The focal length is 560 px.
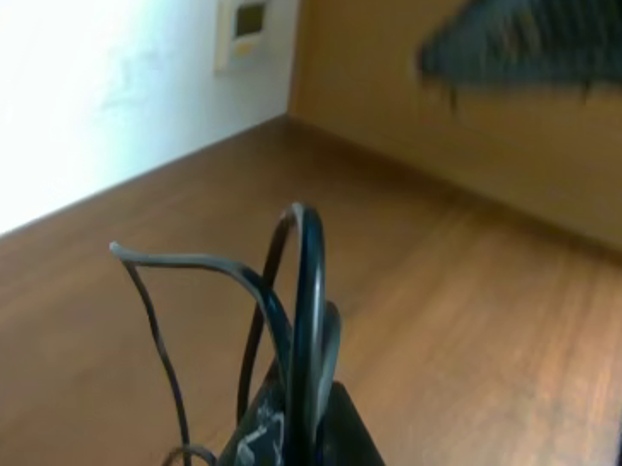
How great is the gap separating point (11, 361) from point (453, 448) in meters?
0.446

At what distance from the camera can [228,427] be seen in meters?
0.529

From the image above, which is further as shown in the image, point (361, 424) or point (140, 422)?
point (140, 422)

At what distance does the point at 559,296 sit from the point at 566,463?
284 mm

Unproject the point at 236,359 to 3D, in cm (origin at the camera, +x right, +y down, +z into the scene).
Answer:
(-7.9, 13.5, 59.9)

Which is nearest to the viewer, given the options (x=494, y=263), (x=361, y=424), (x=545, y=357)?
(x=361, y=424)

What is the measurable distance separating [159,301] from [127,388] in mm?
130

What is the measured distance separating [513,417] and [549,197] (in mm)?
476

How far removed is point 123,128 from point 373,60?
1.552 ft

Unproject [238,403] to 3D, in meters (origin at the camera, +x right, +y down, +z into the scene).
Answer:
(-0.069, 0.163, 0.536)

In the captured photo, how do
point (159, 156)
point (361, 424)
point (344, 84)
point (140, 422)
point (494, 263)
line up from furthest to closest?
point (344, 84) → point (159, 156) → point (494, 263) → point (140, 422) → point (361, 424)

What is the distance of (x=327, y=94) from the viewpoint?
110.2 cm

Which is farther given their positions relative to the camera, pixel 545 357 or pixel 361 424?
pixel 545 357

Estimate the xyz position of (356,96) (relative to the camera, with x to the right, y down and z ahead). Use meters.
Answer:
(0.088, -0.265, 1.066)

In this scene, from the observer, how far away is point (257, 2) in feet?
3.074

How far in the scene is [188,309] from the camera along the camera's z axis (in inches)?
25.55

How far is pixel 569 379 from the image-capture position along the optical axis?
2.121 ft

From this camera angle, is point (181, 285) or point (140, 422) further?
point (181, 285)

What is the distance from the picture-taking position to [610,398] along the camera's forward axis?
634mm

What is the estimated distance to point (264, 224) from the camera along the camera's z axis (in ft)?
2.677

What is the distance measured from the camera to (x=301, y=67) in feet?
3.638

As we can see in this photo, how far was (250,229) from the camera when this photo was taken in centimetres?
80.2

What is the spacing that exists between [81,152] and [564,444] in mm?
690
